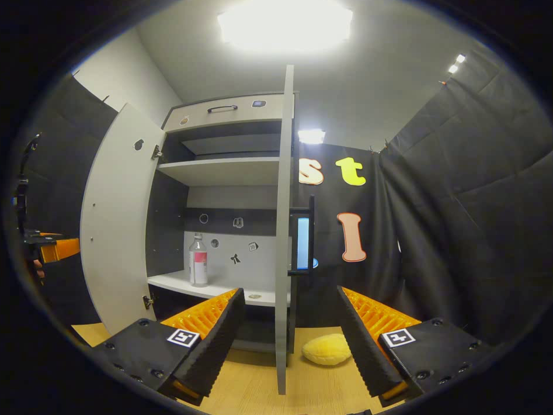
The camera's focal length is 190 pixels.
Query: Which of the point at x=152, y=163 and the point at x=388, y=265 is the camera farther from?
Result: point at x=388, y=265
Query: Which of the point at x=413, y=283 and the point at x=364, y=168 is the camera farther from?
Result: point at x=364, y=168
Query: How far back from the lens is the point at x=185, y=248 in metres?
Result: 0.832
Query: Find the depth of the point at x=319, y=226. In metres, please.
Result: 0.969
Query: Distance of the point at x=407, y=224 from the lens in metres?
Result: 0.884
